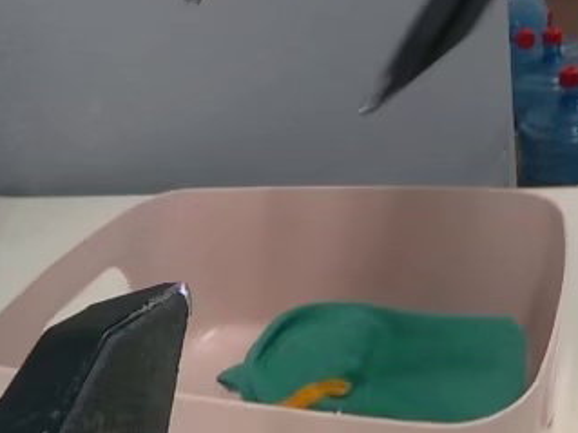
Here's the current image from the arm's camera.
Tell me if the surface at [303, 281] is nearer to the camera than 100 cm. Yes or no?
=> Yes
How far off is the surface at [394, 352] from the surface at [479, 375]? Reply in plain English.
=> About 4.6 cm.
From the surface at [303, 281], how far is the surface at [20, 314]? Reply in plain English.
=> Around 14.3 cm.
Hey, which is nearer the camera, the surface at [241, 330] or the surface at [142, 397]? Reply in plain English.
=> I'd say the surface at [142, 397].
